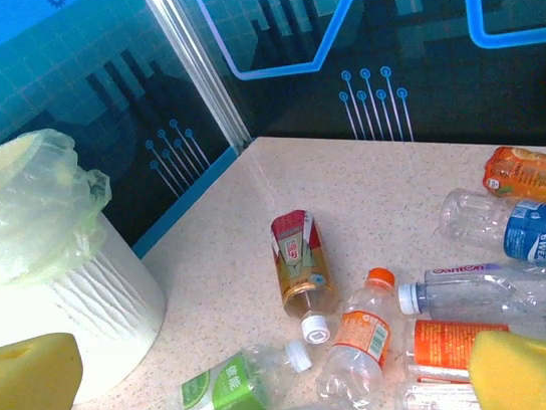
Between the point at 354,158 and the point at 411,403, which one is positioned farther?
the point at 354,158

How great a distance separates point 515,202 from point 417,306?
5.99 inches

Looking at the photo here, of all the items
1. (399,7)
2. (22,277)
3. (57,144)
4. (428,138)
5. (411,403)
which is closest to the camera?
(411,403)

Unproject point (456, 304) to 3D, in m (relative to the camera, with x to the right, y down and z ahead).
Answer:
(0.178, 0.097, 0.382)

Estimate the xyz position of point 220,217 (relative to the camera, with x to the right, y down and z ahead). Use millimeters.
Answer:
(-99, 23, 737)

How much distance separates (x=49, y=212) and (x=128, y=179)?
388mm

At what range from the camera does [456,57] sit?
539 mm

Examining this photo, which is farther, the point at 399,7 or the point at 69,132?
the point at 69,132

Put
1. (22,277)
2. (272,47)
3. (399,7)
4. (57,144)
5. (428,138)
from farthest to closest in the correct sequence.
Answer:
(272,47), (428,138), (399,7), (57,144), (22,277)

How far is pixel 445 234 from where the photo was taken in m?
0.470

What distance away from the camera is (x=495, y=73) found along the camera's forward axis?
0.524m

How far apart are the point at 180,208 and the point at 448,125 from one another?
1.765 ft

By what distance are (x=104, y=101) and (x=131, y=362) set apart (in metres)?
0.472

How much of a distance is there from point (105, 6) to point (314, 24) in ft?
1.274

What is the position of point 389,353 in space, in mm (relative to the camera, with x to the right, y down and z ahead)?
(123, 156, 413)

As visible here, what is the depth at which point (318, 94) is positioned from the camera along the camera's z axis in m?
0.734

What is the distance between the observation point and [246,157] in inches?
34.16

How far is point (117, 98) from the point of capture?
752 millimetres

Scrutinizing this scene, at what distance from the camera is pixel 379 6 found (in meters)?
0.551

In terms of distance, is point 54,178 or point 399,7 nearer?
point 54,178

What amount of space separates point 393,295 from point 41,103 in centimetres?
63.5

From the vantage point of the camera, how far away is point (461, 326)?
347 millimetres

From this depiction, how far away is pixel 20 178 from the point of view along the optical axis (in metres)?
0.400
